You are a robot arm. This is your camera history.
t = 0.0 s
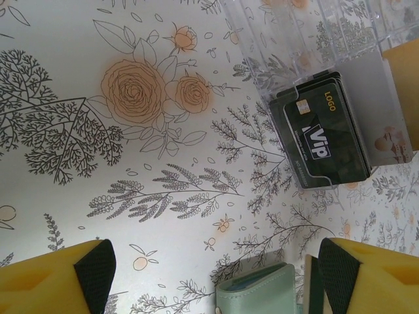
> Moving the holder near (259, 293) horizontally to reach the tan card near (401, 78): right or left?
right
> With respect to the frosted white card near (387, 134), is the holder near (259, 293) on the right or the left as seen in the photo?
left
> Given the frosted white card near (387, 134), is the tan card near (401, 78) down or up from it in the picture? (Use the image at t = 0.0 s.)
up
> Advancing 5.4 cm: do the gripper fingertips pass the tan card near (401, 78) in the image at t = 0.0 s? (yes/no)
no
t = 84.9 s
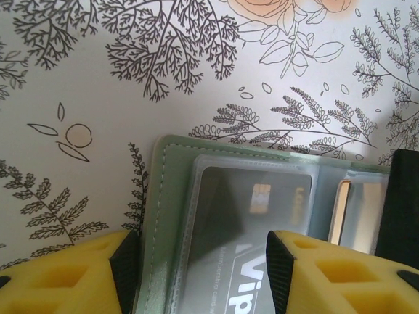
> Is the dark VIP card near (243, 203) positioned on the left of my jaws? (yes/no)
no
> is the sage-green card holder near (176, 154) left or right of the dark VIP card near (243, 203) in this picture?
left
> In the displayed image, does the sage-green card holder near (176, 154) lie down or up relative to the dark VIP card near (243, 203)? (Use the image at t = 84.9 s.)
up
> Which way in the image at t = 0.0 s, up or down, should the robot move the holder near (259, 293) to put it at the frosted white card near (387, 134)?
up
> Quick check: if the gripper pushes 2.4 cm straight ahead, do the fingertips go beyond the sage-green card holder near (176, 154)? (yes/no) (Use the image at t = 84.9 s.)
yes
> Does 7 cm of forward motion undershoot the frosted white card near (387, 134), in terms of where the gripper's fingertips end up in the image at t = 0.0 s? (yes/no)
yes
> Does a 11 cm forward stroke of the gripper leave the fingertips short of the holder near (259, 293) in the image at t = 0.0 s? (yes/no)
no
